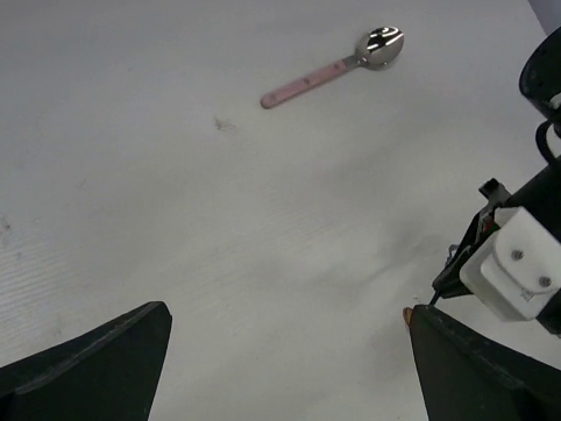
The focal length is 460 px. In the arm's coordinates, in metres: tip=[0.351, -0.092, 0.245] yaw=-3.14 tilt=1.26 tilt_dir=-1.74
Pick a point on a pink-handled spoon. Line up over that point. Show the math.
Pink-handled spoon: at (335, 70)
Going straight down, the gripper lands at: (156, 370)
Offset right in the picture ≈ 0.146 m
Offset up in the picture ≈ 0.320 m
Picture right, in the arm's axes = (cos(yaw), sin(yaw)) = (cos(-3.14), sin(-3.14)) = (-1.000, -0.002)
Picture up, in the arm's axes = (-sin(yaw), cos(yaw)) = (0.002, -1.000)
Move = offset right · picture right + offset up · picture up = 0.146 · (-1.000, -0.002) + 0.320 · (0.002, -1.000) = (-0.145, -0.320) m
Target = tip + move = (0.351, -0.092) + (-0.145, -0.320) = (0.206, -0.412) m
Length of the move = √((-0.145)² + (-0.320)²) = 0.351 m
Already lined up (within 0.02 m)? 0.351 ≥ 0.02, so no
